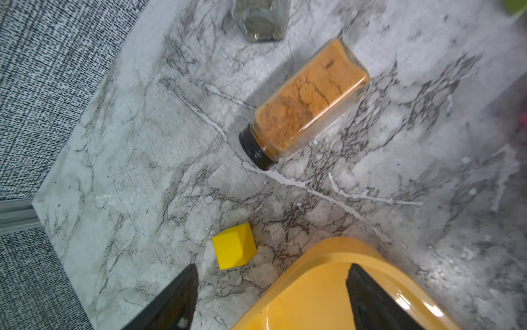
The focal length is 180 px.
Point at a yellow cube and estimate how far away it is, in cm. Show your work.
Pixel: (235, 246)
Edges: (215, 252), (253, 241)
Apparent size = sqrt((253 - 215)**2 + (252 - 241)**2) = 40 px
Real size ~ 3.8 cm
Depth = focal length * real size / apparent size = 180 * 3.8 / 40 = 17.1 cm
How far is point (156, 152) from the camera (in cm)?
23.3
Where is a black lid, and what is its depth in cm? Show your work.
Pixel: (264, 162)
Edges: (241, 131), (269, 167)
Apparent size = sqrt((269 - 241)**2 + (167 - 131)**2) = 46 px
Real size ~ 3.7 cm
Depth = focal length * real size / apparent size = 180 * 3.7 / 46 = 14.5 cm
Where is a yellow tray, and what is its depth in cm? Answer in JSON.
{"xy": [304, 301], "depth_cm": 17.9}
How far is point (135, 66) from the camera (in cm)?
24.1
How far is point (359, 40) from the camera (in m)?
0.163
